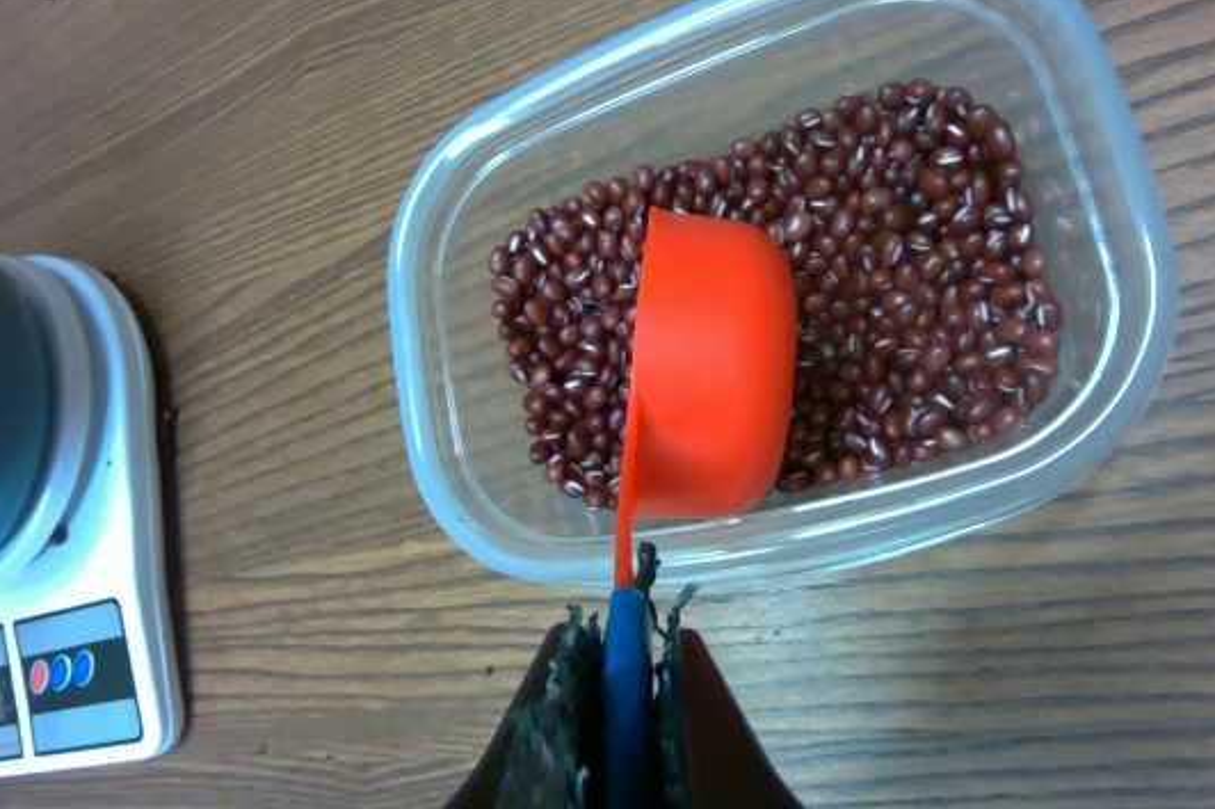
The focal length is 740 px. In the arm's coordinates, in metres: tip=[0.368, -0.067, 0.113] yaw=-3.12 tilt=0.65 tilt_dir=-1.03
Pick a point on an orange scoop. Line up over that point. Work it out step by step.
Orange scoop: pixel (713, 364)
Where the gripper would land: (807, 569)
Error right in the image ≈ 0.001 m
Error up in the image ≈ 0.044 m
Image right, in the arm's axes = (cos(yaw), sin(yaw)) = (cos(-3.12), sin(-3.12)) = (-1.000, -0.022)
Image up, in the arm's axes = (-sin(yaw), cos(yaw)) = (0.022, -1.000)
Move = error right * image right + error up * image up = 0.001 * (-1.000, -0.022) + 0.044 * (0.022, -1.000) = (0.000, -0.044) m
Goal = tip + move = (0.368, -0.067) + (0.000, -0.044) = (0.368, -0.111) m
Length of the move = sqrt(0.000^2 + (-0.044)^2) = 0.044 m
Lined up already (within 0.02 m)? 0.044 >= 0.02, so no
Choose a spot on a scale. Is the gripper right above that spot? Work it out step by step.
Scale: pixel (53, 695)
Where the gripper would land: (807, 569)
Error right in the image ≈ -0.305 m
Error up in the image ≈ -0.062 m
Image right, in the arm's axes = (cos(yaw), sin(yaw)) = (cos(-3.12), sin(-3.12)) = (-1.000, -0.022)
Image up, in the arm's axes = (-sin(yaw), cos(yaw)) = (0.022, -1.000)
Move = error right * image right + error up * image up = -0.305 * (-1.000, -0.022) + (-0.062) * (0.022, -1.000) = (0.304, 0.069) m
Goal = tip + move = (0.368, -0.067) + (0.304, 0.069) = (0.672, 0.002) m
Length of the move = sqrt(0.304^2 + 0.069^2) = 0.312 m
Lined up (within 0.02 m)? 0.312 >= 0.02, so no
